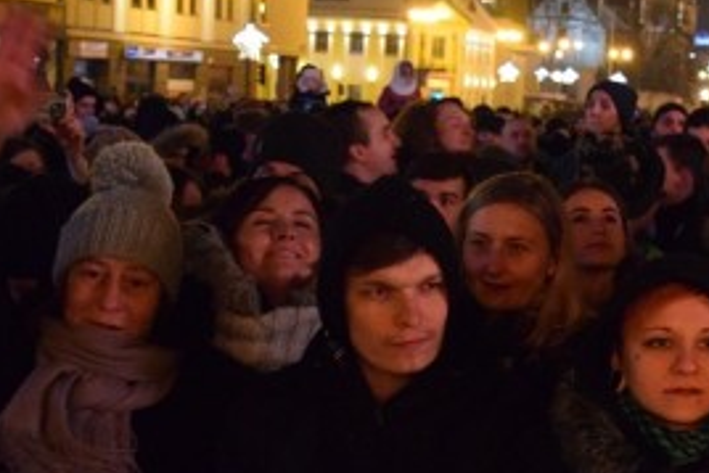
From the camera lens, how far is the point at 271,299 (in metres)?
4.59

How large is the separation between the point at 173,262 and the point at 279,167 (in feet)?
5.73

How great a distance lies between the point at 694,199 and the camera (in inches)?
333

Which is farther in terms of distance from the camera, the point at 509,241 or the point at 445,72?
the point at 445,72

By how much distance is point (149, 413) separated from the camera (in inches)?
143

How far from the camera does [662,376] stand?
3.02m

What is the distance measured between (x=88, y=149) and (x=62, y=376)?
20.0 ft

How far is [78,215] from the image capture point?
394cm

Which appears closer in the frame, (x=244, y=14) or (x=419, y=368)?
(x=419, y=368)

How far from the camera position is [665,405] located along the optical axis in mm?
3020

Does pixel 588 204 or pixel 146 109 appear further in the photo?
pixel 146 109

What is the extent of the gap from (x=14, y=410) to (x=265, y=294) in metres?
1.21

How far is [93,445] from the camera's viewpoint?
3507 millimetres

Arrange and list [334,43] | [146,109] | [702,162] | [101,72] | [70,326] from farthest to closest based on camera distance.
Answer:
[334,43]
[101,72]
[146,109]
[702,162]
[70,326]

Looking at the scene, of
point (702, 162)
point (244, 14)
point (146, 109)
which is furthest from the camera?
point (244, 14)

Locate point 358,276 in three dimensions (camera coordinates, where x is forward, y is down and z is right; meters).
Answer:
(3.31, 0.10, 0.01)

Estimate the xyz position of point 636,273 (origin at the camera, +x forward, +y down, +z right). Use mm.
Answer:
(3206, 90, 689)

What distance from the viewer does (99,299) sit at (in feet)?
12.5

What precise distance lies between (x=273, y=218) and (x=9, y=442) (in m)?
1.40

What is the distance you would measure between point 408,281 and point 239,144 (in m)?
7.53

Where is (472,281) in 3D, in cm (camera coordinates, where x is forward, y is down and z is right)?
(442, 15, 39)

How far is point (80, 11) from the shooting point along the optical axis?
3863 cm

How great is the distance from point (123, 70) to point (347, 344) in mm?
38414
